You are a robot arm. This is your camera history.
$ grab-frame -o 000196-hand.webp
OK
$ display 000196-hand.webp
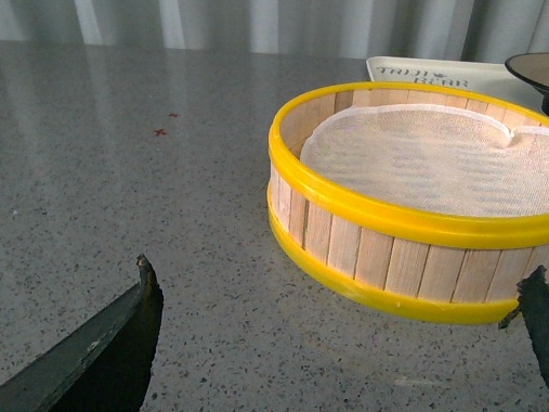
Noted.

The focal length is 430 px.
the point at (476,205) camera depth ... 11 in.
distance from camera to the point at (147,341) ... 4 in.
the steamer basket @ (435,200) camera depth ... 11 in.
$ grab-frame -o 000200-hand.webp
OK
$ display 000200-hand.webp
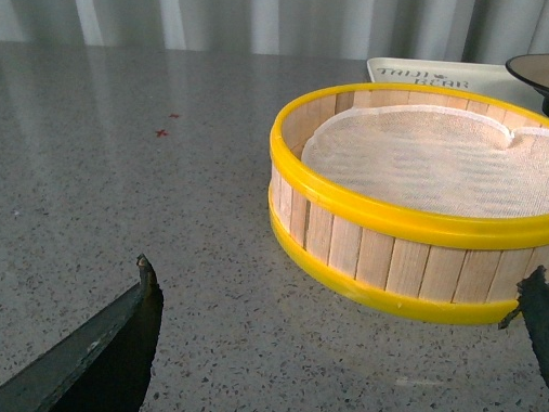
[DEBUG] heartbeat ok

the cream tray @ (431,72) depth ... 26 in.
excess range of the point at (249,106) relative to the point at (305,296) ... 10 in.
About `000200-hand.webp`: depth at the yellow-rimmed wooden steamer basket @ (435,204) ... 11 in.
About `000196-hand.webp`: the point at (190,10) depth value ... 27 in.
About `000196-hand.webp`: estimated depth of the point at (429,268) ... 8 in.
